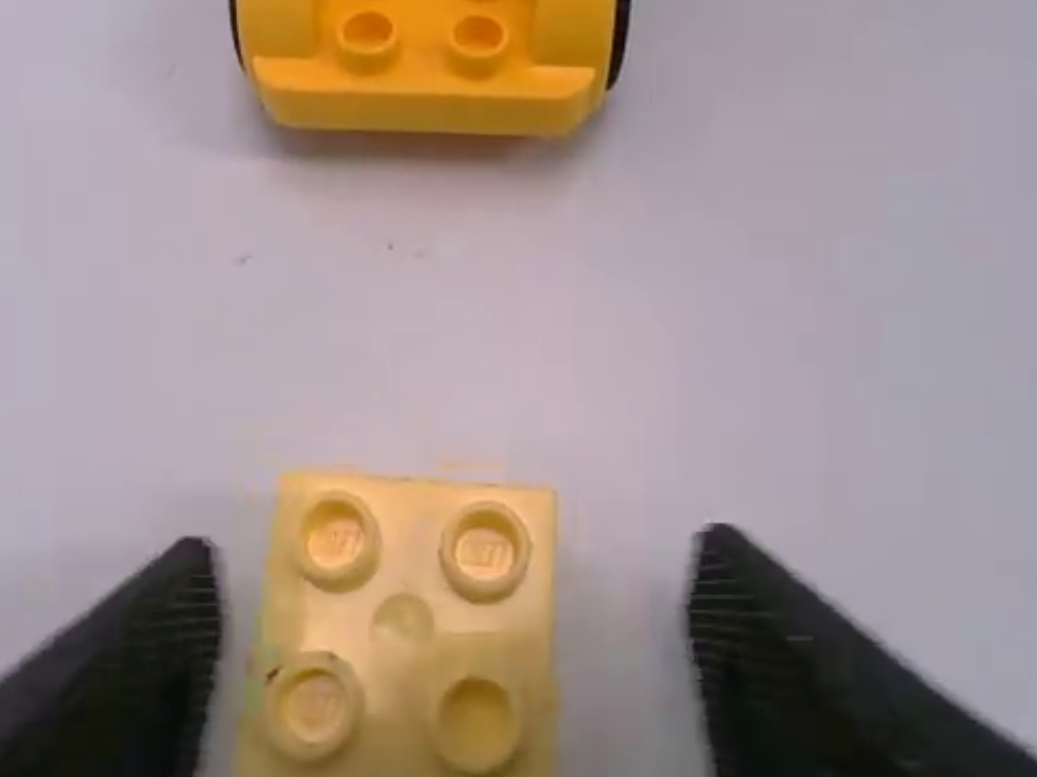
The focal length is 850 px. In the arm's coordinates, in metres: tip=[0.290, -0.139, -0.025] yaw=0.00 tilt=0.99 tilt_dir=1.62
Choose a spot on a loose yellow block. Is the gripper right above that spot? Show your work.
Loose yellow block: pixel (404, 621)
Going straight down, the gripper lands at: (459, 578)
Gap right in the picture ~ -0.005 m
Gap up in the picture ~ -0.005 m
Picture right, in the arm's axes = (cos(yaw), sin(yaw)) = (cos(0.00), sin(0.00)) = (1.000, 0.000)
Picture up, in the arm's axes = (-sin(yaw), cos(yaw)) = (0.000, 1.000)
Move = gap right * picture right + gap up * picture up = -0.005 * (1.000, 0.000) + (-0.005) * (0.000, 1.000) = (-0.005, -0.005) m
Target = tip + move = (0.290, -0.139) + (-0.005, -0.005) = (0.285, -0.144) m
Distance to move = sqrt((-0.005)**2 + (-0.005)**2) = 0.007 m
Lined up (within 0.02 m)? 0.007 < 0.02, so yes
